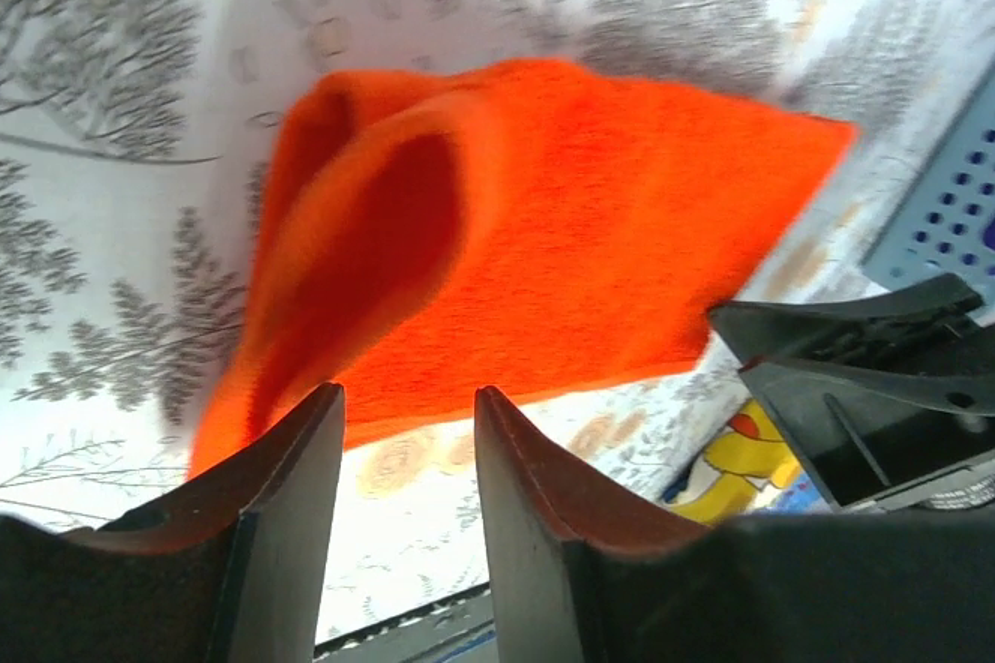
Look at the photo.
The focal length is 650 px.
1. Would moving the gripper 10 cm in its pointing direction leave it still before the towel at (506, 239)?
nope
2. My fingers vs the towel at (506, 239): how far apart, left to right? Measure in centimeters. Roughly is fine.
3 cm to the right
